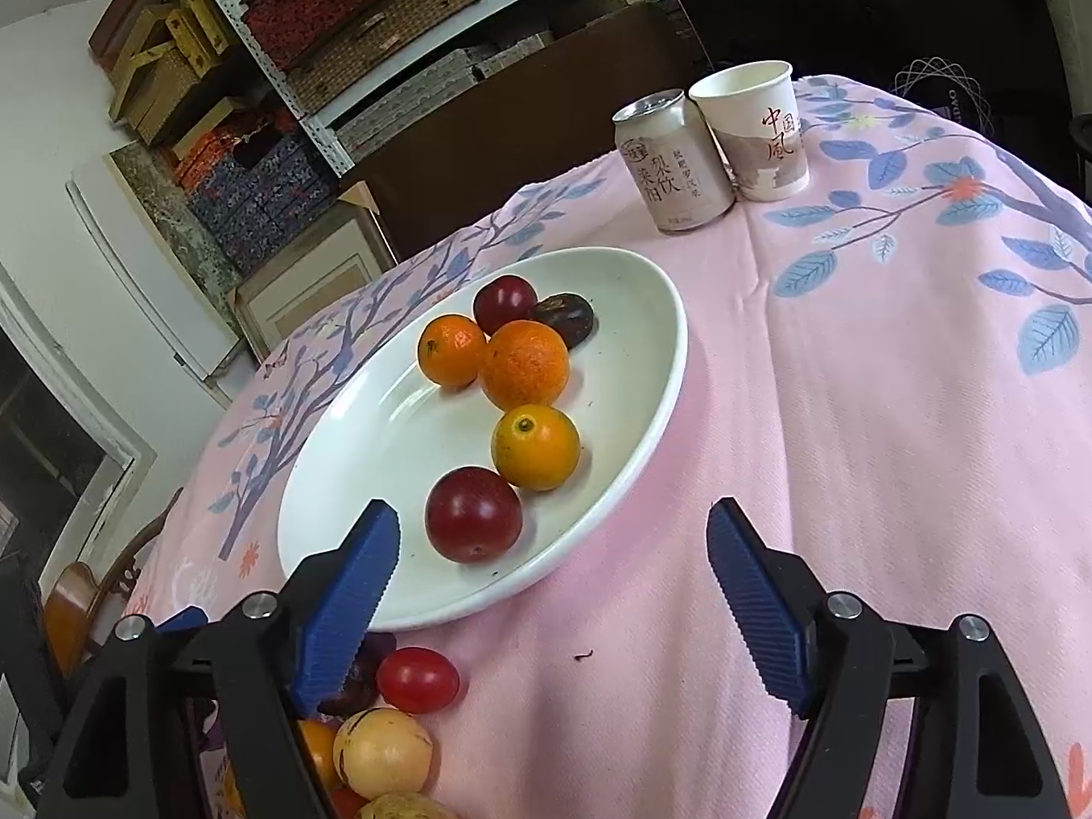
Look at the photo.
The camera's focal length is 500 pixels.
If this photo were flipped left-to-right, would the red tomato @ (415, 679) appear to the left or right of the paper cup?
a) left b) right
b
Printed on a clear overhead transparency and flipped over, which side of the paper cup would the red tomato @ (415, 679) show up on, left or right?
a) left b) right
b
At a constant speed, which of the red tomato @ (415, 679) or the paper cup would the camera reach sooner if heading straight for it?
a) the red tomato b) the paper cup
a
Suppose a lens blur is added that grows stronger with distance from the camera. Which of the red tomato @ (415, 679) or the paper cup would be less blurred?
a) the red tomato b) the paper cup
a
